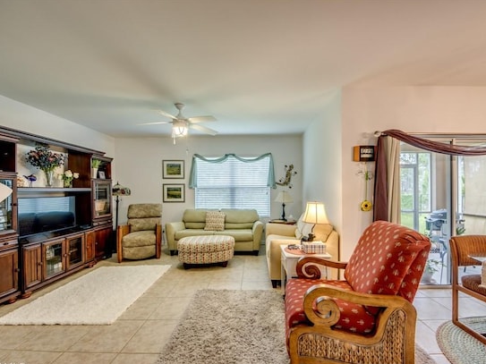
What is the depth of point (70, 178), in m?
3.968
